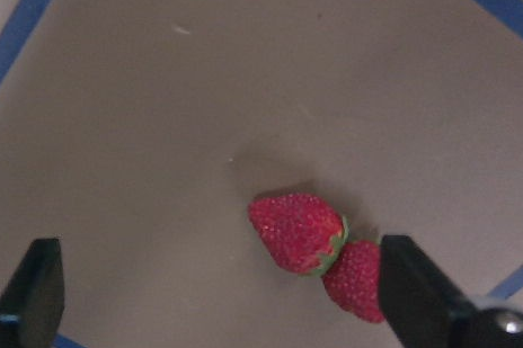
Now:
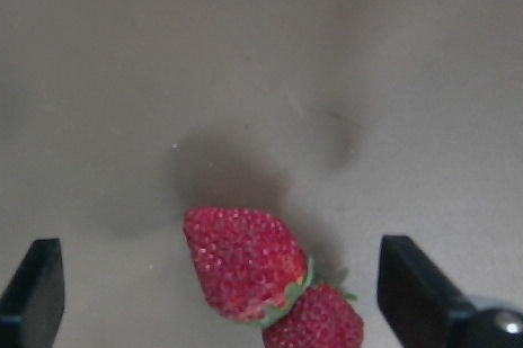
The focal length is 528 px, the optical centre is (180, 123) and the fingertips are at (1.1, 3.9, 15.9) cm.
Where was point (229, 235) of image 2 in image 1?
[282, 212]
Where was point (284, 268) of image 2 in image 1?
[325, 225]
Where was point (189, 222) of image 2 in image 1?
[252, 211]
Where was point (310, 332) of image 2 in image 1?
[357, 272]
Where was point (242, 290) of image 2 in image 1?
[299, 246]
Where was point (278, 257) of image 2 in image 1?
[319, 218]
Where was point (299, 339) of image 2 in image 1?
[350, 279]
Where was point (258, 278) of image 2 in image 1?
[309, 235]
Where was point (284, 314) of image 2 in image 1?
[334, 260]
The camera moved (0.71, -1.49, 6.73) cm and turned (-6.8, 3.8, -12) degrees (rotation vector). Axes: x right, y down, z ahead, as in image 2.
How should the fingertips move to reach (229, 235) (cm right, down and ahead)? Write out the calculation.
In image 1: (282, 212)
Lens distortion: small
Without the rotation = (282, 212) rotated by (6.8, -3.8, 12) degrees = (231, 164)
Parallax in y = 164 - 235 = -71 px
Pixels from centre = 164 - 123 = 41 px
Depth = (focal length * move down - pixels from centre * move ahead) / parallax = (528 * (-1.49) - 41 * 6.73) / (-71) = (-786.72 - 275.93) / (-71) = -1062.65 / (-71) = 15.0 cm
Right of the camera = (x - centre x) * depth / focal length = (229 - 180) * 15.0 / 528 = 1.4 cm
Down from the camera = (y - centre y) * depth / focal length = (235 - 123) * 15.0 / 528 = 3.2 cm
Offset = (right, down, depth) - fingertips = (1.4, 3.2, 15.0) - (1.1, 3.9, 15.9) = (0.3, -0.7, -0.9) cm
If I closed now, would that point be between the fingertips? yes
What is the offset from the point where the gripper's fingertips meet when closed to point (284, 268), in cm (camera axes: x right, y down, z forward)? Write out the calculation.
In image 1: (325, 225)
Lens distortion: small
Without the rotation = (325, 225) rotated by (6.8, -3.8, 12) degrees = (269, 184)
Parallax in y = 184 - 268 = -84 px
Pixels from centre = 184 - 123 = 61 px
Depth = (focal length * move down - pixels from centre * move ahead) / parallax = (528 * (-1.49) - 61 * 6.73) / (-84) = (-786.72 - 410.53) / (-84) = -1197.25 / (-84) = 14.3 cm
Right of the camera = (x - centre x) * depth / focal length = (284 - 180) * 14.3 / 528 = 2.8 cm
Down from the camera = (y - centre y) * depth / focal length = (268 - 123) * 14.3 / 528 = 3.9 cm
Offset = (right, down, depth) - fingertips = (2.8, 3.9, 14.3) - (1.1, 3.9, 15.9) = (1.7, 0.0, -1.6) cm
If I closed now, would that point be between the fingertips? yes
